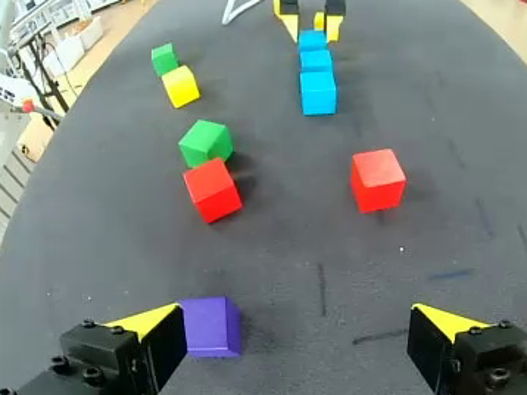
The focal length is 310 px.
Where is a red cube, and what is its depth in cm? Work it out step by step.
Position in the image: (379, 182)
Edges: (372, 152), (384, 208)
Size in the image = √((384 - 372)² + (208 - 152)²) = 57 px
Actual size ≈ 4.0 cm
Distance from the camera = focal length × actual size / size in the image = 310 × 4.0 / 57 = 21.8 cm
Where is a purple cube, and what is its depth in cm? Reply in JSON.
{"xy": [212, 317], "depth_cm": 15.1}
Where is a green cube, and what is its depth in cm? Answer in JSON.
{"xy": [205, 143], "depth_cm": 22.8}
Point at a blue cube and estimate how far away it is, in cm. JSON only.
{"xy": [320, 93], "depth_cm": 26.5}
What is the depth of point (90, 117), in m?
0.317
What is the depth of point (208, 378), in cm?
15.8
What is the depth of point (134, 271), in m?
0.199
